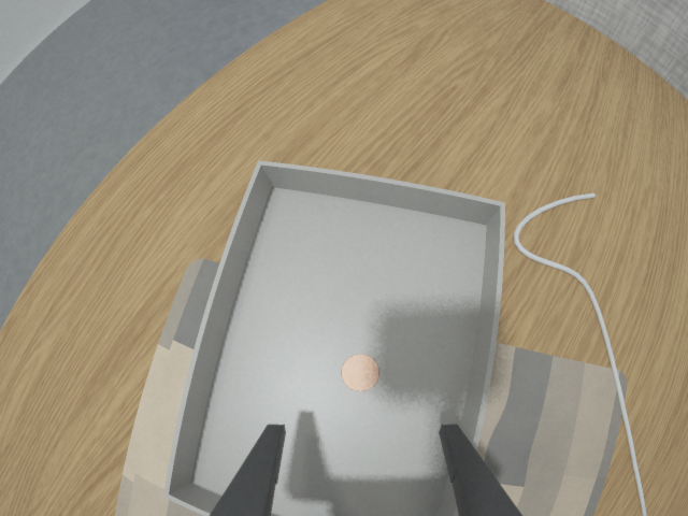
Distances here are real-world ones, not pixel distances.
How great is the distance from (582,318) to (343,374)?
0.154 metres

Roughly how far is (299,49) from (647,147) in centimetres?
35.1

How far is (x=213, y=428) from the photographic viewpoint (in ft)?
0.535

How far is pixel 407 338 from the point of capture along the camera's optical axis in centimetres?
17.6

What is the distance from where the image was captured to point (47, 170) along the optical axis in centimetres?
124.6

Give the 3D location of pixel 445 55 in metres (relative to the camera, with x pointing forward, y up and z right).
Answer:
(0.259, 0.185, 0.093)

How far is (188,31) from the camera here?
152.1cm

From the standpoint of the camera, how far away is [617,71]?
10.10 inches

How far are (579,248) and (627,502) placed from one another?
18.8cm

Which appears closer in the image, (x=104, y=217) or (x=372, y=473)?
(x=372, y=473)

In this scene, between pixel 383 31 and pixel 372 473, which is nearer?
pixel 372 473

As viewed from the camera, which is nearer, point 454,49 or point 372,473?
point 372,473

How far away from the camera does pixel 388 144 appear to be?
224mm

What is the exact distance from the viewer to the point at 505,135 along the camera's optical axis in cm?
22.4

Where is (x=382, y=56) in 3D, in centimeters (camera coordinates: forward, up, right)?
(26.0, 17.9, 3.4)

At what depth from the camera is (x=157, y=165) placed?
0.768 ft

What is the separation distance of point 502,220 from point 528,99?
0.154m
